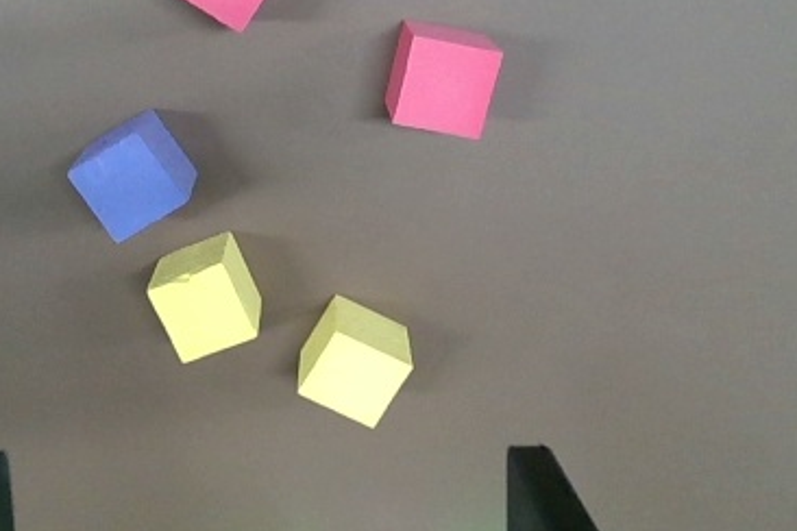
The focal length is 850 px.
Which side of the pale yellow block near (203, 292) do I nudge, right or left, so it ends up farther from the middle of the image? Right.
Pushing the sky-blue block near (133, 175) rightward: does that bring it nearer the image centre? Yes.
